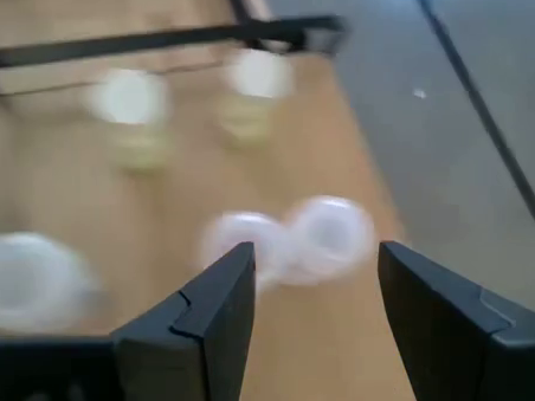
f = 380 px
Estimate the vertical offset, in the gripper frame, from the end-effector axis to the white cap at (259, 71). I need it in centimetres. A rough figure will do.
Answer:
4 up
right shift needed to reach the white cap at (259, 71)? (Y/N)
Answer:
N
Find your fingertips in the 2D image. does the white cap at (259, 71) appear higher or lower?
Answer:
higher
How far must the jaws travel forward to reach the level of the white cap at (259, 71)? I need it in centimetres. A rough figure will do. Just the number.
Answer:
9
